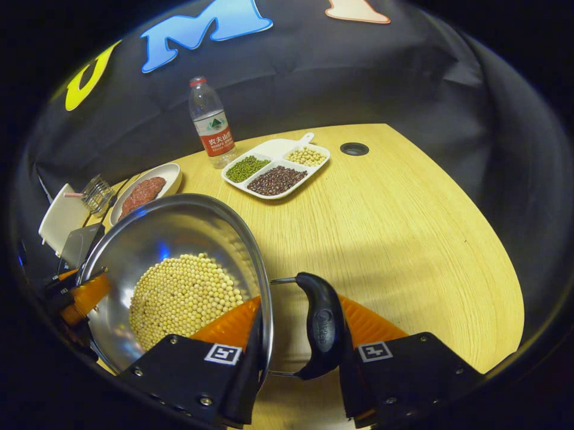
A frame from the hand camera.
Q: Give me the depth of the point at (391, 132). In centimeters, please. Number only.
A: 35.8
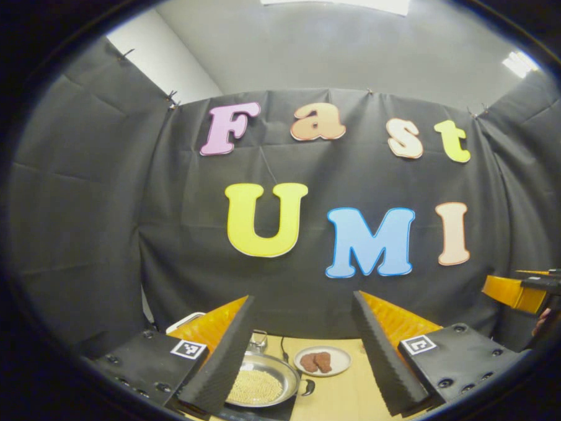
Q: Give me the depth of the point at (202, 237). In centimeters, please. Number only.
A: 84.2
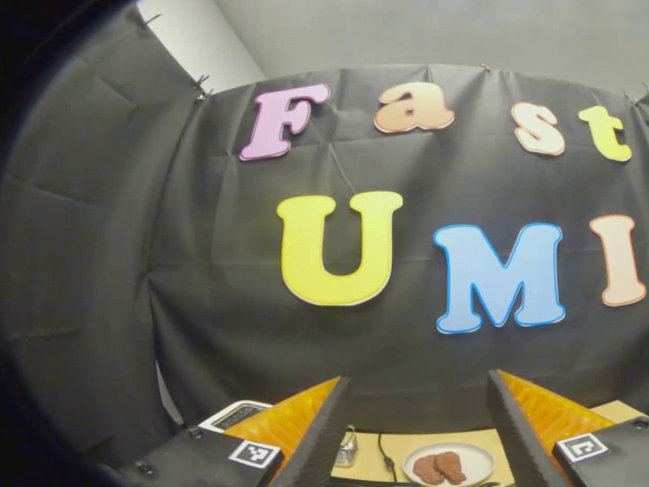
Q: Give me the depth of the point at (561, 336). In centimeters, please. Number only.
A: 53.0
